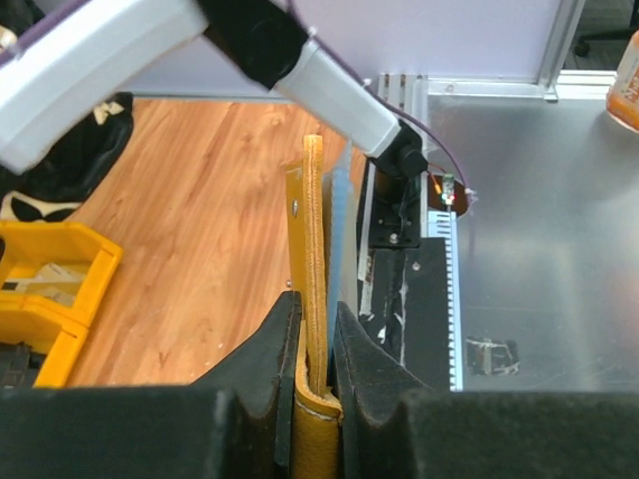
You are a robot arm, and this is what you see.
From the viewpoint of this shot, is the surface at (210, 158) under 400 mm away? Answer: nope
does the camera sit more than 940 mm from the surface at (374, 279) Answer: nope
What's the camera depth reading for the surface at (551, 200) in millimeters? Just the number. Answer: 688
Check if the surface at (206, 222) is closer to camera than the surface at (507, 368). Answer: nope
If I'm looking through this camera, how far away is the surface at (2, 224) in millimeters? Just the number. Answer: 627
